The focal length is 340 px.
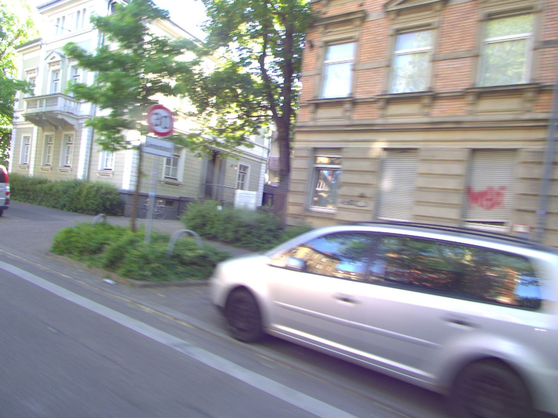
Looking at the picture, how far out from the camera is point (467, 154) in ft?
29.8

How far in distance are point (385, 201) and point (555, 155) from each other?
13.9 feet

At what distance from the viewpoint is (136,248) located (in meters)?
6.75

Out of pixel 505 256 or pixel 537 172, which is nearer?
pixel 505 256

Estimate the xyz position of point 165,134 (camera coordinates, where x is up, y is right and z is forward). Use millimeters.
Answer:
(1350, -2149, 6631)

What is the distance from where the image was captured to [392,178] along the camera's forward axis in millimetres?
10333

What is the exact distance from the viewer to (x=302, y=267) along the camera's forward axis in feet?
12.0

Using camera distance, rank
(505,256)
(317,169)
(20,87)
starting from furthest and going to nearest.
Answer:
(20,87)
(317,169)
(505,256)

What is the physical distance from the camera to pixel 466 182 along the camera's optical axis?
906 centimetres

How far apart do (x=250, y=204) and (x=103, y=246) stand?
6.02 m

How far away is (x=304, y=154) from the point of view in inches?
462

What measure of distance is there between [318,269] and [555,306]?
7.13 ft

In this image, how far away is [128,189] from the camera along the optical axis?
1701 cm

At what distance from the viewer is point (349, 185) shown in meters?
10.9

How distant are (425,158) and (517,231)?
2.89 metres

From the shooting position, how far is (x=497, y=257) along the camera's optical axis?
2987 millimetres

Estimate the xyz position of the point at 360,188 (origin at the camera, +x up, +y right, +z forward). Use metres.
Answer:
(0.61, 2.51, 10.59)

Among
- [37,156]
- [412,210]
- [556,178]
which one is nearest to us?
[556,178]

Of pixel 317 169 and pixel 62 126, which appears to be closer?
pixel 317 169

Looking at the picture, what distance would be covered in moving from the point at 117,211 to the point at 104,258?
431 inches

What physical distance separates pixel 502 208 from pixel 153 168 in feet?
51.0

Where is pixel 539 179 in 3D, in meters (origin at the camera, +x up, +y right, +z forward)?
(0.68, 6.32, 8.17)

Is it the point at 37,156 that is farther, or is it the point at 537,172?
the point at 37,156
